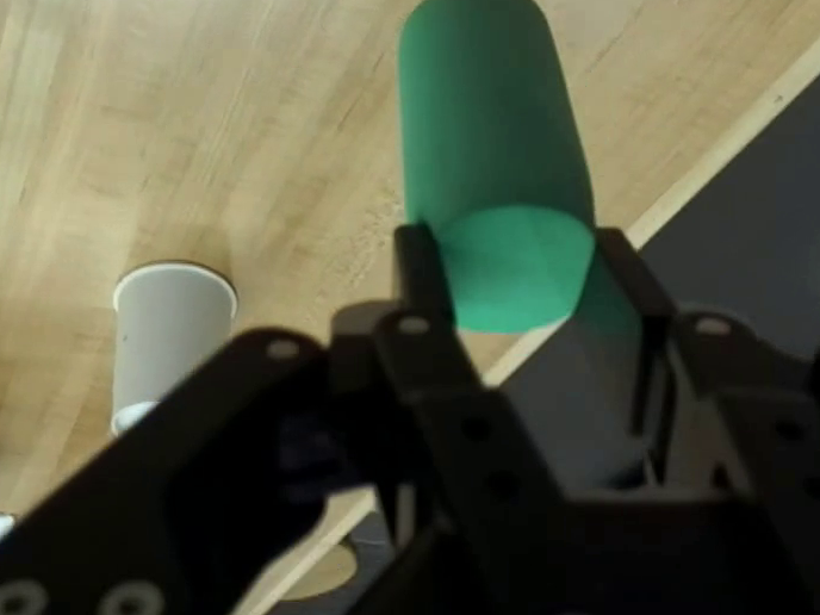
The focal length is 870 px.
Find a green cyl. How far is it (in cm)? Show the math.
Pixel: (496, 172)
Edges: (404, 177), (577, 136)
Size in pixels = √((577 − 404)² + (177 − 136)²) = 178 px
Real size ≈ 3.5 cm
Distance from the camera = focal length × real size / size in pixels = 870 × 3.5 / 178 = 17.1 cm
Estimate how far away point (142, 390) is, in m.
0.487
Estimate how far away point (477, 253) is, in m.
0.160
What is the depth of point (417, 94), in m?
0.190
